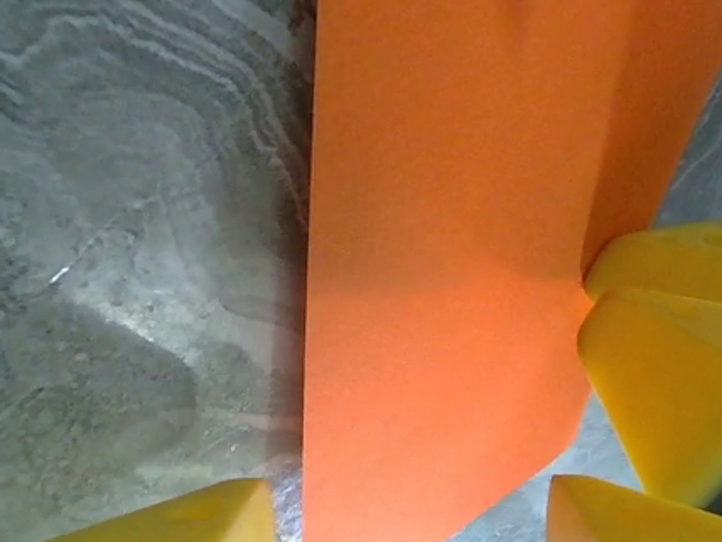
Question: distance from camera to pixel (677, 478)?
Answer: 10.8 cm

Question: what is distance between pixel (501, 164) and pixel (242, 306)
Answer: 4.9 cm

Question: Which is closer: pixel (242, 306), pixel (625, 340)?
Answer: Pixel (242, 306)

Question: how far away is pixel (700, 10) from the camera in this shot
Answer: 12.4 cm

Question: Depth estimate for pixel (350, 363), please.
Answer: 11.0 cm

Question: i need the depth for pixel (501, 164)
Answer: 10.9 cm

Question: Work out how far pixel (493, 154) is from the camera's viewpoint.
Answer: 10.7 cm

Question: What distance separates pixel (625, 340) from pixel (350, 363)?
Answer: 5.1 cm

